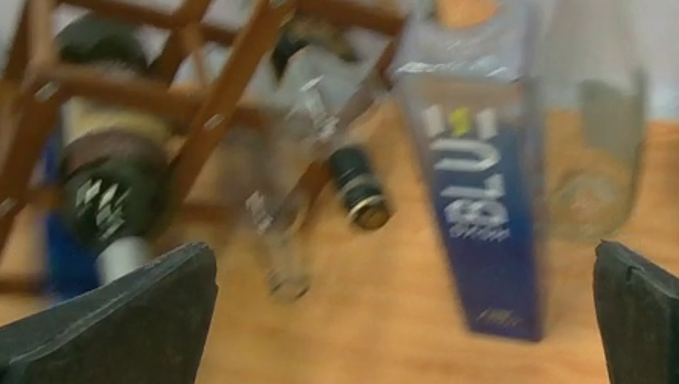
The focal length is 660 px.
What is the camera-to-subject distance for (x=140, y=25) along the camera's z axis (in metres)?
0.53

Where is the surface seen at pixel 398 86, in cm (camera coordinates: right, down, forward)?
(2.8, -4.8, 29.7)

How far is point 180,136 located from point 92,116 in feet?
0.19

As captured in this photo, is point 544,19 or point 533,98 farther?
point 544,19

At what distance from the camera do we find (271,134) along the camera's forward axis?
0.50 meters

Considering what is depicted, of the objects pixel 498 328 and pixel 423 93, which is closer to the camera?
pixel 423 93

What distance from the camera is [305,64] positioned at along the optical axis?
44.4 cm

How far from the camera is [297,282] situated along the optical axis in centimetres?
56.3

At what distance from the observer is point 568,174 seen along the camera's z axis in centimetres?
44.6

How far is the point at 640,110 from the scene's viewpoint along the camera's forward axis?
0.40 meters

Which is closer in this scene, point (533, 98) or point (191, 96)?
point (533, 98)

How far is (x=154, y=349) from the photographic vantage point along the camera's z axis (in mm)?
122

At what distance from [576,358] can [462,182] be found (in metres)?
0.21

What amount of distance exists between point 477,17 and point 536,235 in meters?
0.15

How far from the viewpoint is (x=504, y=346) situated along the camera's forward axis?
0.48 m

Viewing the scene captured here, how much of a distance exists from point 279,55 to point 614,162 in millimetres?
241

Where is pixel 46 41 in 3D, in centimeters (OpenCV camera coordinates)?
(-18.5, -9.7, 44.4)

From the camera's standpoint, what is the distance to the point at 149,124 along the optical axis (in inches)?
18.36

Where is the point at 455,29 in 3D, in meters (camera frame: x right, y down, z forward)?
(0.050, -0.069, 0.271)

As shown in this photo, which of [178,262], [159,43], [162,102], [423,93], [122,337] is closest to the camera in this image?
[122,337]

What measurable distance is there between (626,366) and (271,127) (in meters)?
0.39

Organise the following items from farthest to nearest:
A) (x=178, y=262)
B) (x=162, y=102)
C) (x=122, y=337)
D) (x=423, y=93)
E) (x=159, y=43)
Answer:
(x=159, y=43), (x=162, y=102), (x=423, y=93), (x=178, y=262), (x=122, y=337)

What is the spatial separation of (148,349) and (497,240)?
0.28 m
